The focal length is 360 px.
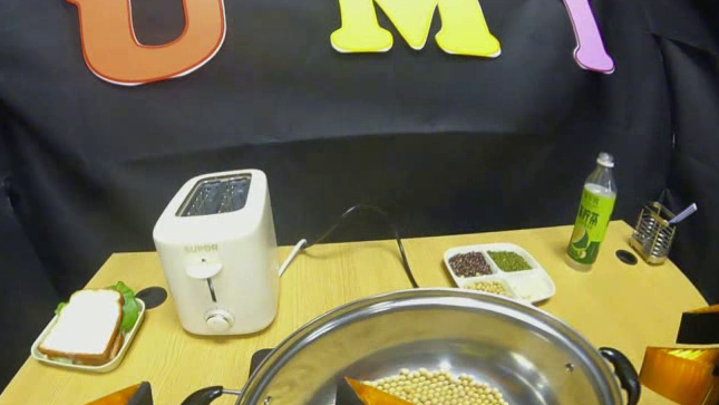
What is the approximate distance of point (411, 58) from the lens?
57.6 cm

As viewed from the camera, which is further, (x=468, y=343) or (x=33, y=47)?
(x=33, y=47)

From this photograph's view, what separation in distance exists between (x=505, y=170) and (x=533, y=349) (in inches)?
19.80

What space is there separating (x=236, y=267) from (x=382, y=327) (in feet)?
0.523

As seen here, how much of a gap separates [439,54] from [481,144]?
20.1 centimetres

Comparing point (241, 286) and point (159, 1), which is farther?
point (159, 1)

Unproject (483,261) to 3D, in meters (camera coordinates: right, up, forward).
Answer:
(0.190, -0.092, 0.507)

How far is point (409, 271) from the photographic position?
495 mm

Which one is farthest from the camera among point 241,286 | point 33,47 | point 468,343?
point 33,47

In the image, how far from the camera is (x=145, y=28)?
1.466 feet

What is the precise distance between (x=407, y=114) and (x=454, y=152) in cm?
12.0

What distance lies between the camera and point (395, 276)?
492mm

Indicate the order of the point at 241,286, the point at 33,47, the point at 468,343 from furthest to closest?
the point at 33,47, the point at 241,286, the point at 468,343

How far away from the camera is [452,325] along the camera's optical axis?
0.896ft

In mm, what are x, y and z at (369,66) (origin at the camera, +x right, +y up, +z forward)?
(31, 258, 565)

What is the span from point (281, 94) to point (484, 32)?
416 mm

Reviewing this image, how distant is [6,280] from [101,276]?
0.270 meters

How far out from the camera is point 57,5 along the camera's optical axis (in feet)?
1.214

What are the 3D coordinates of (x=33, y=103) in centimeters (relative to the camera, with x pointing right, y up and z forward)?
(-55.9, 23.8, 42.2)

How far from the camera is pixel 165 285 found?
430mm

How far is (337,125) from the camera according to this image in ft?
1.920

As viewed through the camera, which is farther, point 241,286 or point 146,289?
point 146,289

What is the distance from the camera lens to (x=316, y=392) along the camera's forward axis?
0.221 m
